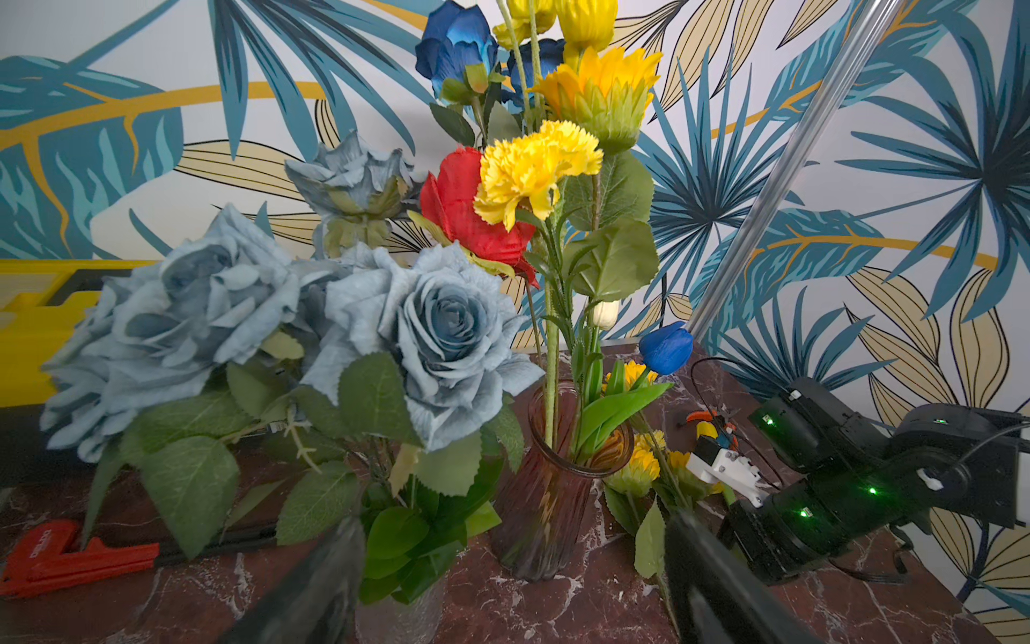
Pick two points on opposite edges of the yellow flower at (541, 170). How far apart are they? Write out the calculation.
Real span ≈ 6.7 cm
Endpoints: (475, 198), (596, 149)
Apparent span = √((596 - 475)² + (198 - 149)²) = 131 px
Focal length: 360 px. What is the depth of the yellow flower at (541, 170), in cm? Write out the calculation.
Distance from the camera = focal length × real span / apparent span = 360 × 6.7 / 131 = 18.4 cm
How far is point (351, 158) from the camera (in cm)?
23.5
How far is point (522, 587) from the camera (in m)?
0.411
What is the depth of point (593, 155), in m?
0.185
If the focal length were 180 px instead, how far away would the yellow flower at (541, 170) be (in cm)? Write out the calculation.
Distance from the camera = focal length × real span / apparent span = 180 × 6.7 / 131 = 9.2 cm
